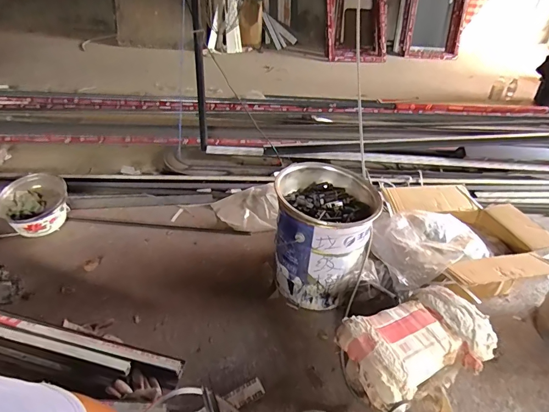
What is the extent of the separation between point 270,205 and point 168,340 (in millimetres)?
751

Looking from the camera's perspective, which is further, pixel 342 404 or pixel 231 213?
pixel 231 213

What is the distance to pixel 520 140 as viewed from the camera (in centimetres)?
214.6

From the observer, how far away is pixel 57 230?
145.0 centimetres

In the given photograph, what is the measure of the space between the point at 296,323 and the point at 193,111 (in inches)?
63.27

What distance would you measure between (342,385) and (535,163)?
5.631ft

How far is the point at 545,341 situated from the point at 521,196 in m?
0.926

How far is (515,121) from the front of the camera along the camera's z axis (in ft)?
8.004

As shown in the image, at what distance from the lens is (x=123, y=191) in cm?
168.1

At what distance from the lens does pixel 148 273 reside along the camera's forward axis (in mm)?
1395

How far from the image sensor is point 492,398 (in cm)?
97.2

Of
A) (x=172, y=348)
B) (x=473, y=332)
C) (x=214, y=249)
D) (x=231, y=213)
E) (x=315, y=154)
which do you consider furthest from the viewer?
(x=315, y=154)

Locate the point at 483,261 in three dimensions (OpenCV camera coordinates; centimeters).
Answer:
(62.0, 16.4, 111.1)

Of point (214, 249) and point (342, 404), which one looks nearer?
point (342, 404)

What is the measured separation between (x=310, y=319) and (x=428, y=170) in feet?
3.940

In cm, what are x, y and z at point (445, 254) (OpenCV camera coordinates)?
(50.3, 14.0, 110.1)

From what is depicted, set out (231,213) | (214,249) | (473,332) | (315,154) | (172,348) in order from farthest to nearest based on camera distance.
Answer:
(315,154), (231,213), (214,249), (172,348), (473,332)

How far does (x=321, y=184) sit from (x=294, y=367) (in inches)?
21.95

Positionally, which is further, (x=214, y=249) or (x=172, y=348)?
(x=214, y=249)

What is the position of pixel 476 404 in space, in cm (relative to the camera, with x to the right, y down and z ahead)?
(51.1, 49.9, 95.8)

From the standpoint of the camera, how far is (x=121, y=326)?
1.084m

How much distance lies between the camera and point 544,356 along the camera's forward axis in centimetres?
109.0

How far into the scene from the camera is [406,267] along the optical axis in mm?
1080
